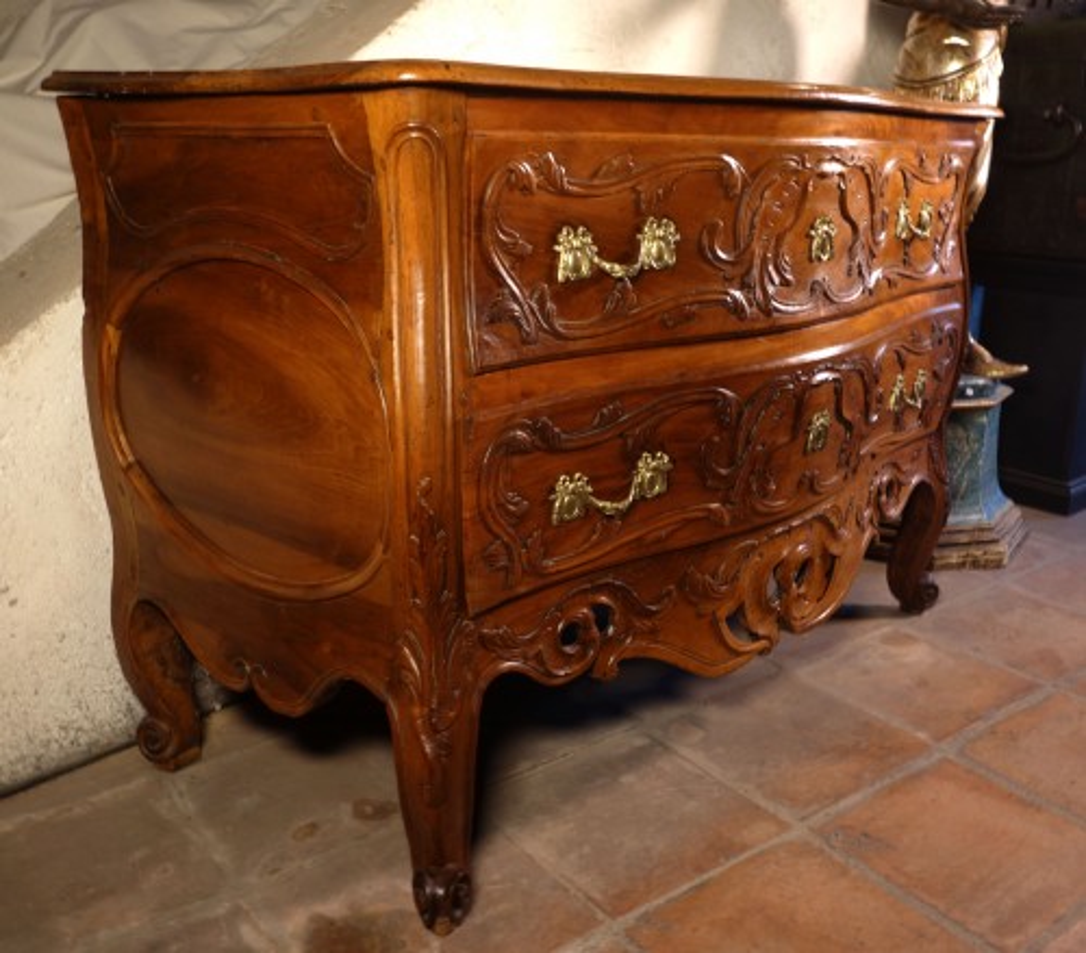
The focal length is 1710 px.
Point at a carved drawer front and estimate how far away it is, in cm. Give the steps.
Pixel: (687, 448)
Opposite edges: (465, 522), (952, 361)
Size in the image = √((952 - 465)² + (522 - 361)²) = 513 px
Actual size ≈ 77.3 cm
Depth = focal length × actual size / size in the image = 1710 × 77.3 / 513 = 257.7 cm
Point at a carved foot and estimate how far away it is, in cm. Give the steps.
Pixel: (161, 689)
Opposite edges: (142, 604), (179, 767)
Size in the image = √((179 - 142)² + (767 - 604)²) = 167 px
Actual size ≈ 28.4 cm
Depth = focal length × actual size / size in the image = 1710 × 28.4 / 167 = 290.8 cm
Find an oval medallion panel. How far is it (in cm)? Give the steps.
Pixel: (253, 422)
Opposite edges: (174, 265), (344, 591)
Size in the image = √((344 - 174)² + (591 - 265)²) = 368 px
Actual size ≈ 53.0 cm
Depth = focal length × actual size / size in the image = 1710 × 53.0 / 368 = 246.3 cm
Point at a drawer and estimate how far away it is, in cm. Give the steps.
Pixel: (698, 239)
Opposite edges: (472, 261), (954, 213)
Size in the image = √((954 - 472)² + (261 - 213)²) = 484 px
Actual size ≈ 70.3 cm
Depth = focal length × actual size / size in the image = 1710 × 70.3 / 484 = 248.4 cm
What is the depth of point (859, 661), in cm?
341.6
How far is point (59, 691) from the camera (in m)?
2.925
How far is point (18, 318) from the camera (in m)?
2.753
